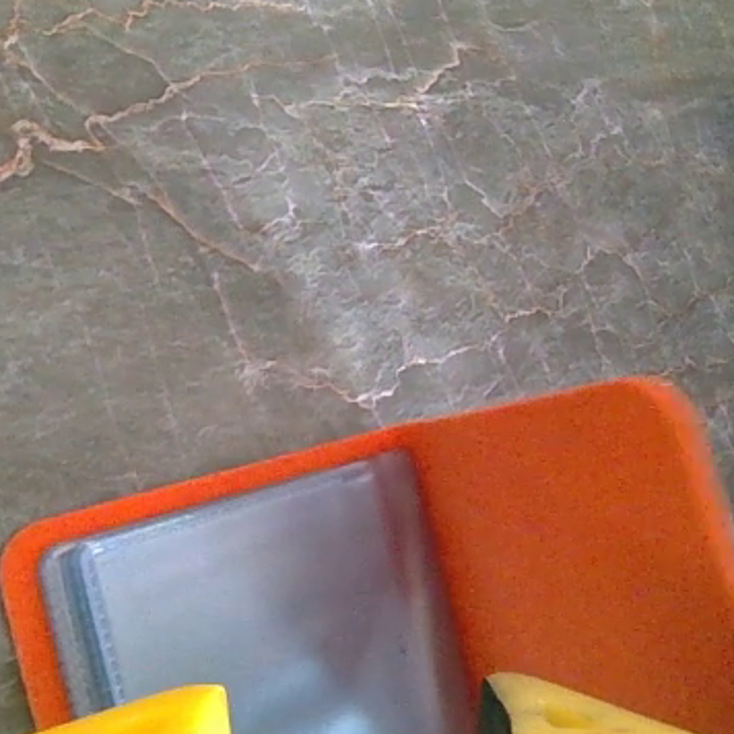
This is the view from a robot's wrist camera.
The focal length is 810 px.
> Would swinging the camera right bring the card holder @ (557, 543) closer to the middle of the image? Return JSON.
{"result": "yes"}
> For the shortest reach from an image edge to the card holder @ (557, 543), should the arm enter from the left or right edge? Return JSON.
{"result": "right"}
